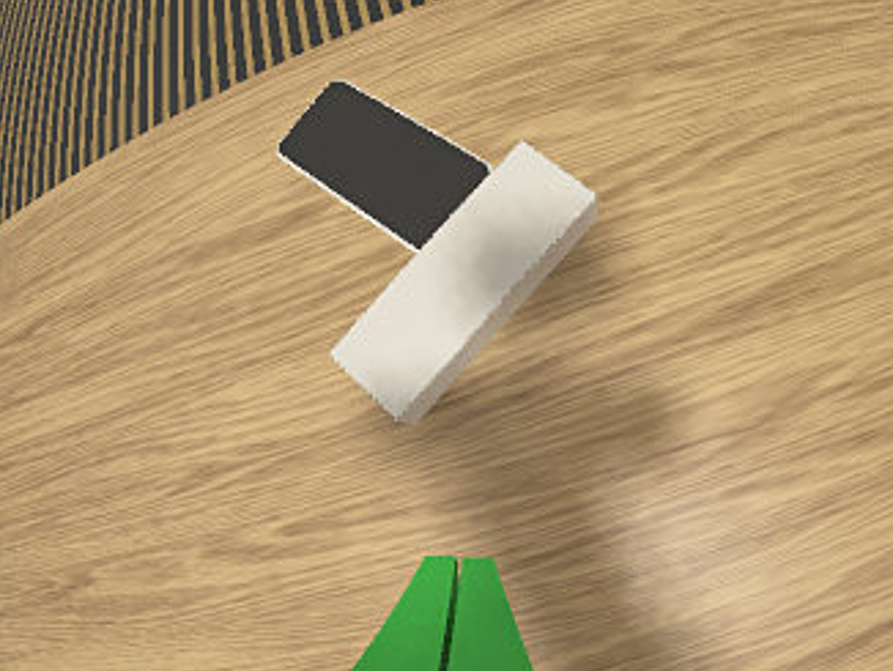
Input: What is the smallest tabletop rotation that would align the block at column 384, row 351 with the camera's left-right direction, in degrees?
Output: 47
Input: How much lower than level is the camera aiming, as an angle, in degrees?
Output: 72
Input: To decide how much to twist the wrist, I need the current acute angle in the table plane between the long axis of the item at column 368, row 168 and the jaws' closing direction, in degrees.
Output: 38
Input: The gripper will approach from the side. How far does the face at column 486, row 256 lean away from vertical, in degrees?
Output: 90
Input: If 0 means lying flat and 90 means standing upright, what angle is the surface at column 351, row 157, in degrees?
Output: 0
